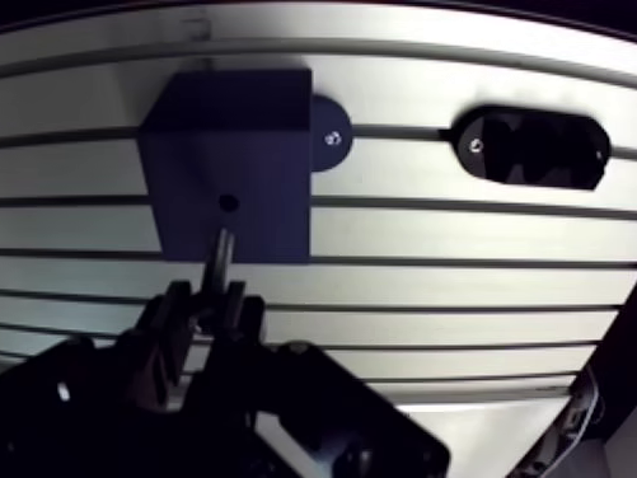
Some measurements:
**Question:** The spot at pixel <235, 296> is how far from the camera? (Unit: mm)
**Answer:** Maybe 164 millimetres.

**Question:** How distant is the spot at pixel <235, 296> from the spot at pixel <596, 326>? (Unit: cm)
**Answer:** Looks like 36.1 centimetres.

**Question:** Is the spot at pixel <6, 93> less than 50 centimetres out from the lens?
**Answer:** yes

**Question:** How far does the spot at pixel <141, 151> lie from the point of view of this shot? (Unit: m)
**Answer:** I'd say 0.198 metres.

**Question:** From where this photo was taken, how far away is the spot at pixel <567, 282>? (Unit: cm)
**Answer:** I'd say 34.7 centimetres.

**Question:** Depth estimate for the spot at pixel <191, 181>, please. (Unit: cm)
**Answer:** Depth: 20.9 centimetres.

